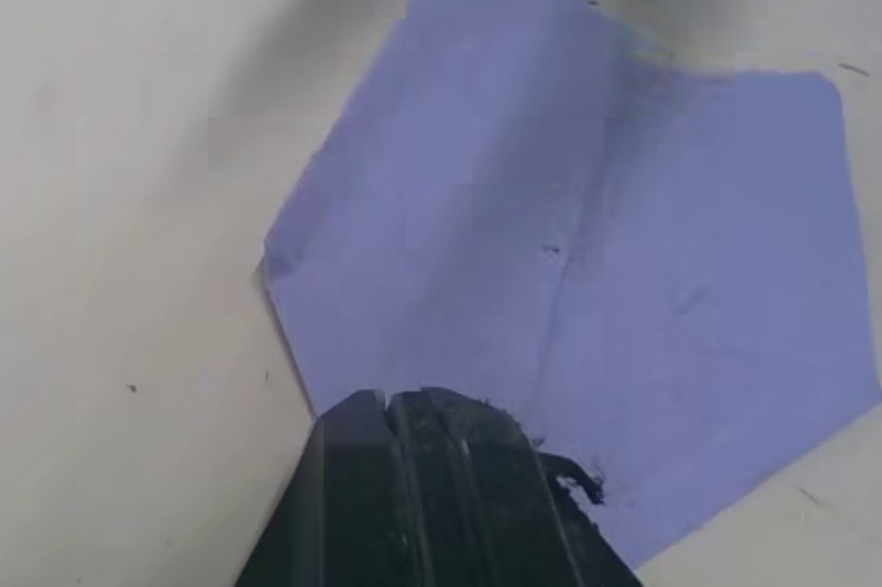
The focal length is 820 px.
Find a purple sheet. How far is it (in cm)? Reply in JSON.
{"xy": [561, 229], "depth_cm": 11.2}
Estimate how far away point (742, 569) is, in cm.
9.9
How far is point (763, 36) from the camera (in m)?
0.15
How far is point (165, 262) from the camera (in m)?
0.11
